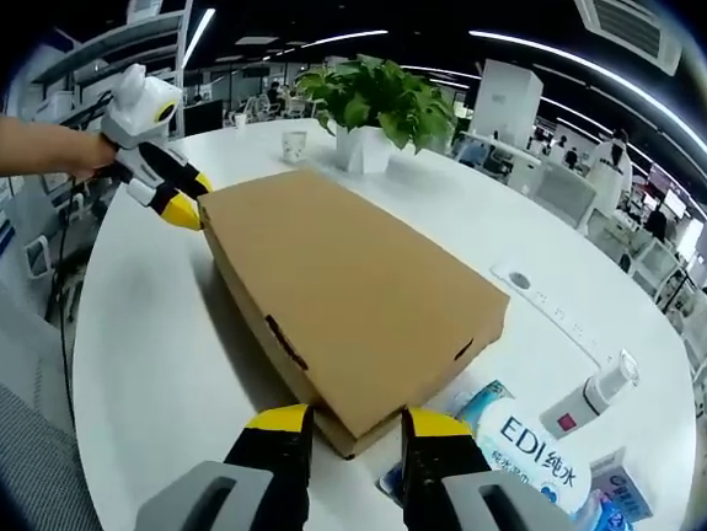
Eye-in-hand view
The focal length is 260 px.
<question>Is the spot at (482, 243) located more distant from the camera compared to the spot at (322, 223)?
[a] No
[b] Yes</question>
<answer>b</answer>
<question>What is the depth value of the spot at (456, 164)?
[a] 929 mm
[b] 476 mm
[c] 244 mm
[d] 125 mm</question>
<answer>a</answer>
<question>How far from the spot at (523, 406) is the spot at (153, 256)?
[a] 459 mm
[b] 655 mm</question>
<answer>a</answer>
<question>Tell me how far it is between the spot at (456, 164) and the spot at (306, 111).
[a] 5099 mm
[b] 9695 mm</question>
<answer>a</answer>
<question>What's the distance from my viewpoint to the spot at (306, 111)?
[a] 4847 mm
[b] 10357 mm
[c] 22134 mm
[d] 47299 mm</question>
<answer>a</answer>
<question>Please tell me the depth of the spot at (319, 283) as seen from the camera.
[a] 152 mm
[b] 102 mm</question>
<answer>a</answer>
